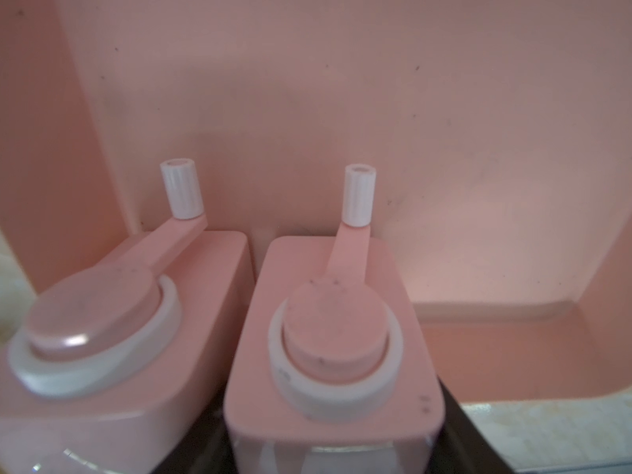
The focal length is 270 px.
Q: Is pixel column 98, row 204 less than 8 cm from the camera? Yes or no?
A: No
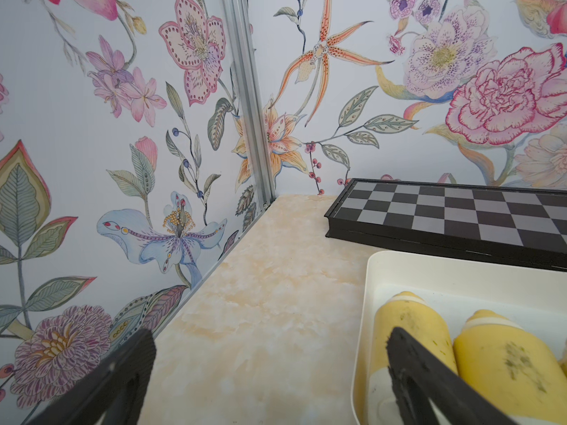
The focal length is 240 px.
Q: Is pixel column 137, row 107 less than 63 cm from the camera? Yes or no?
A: Yes
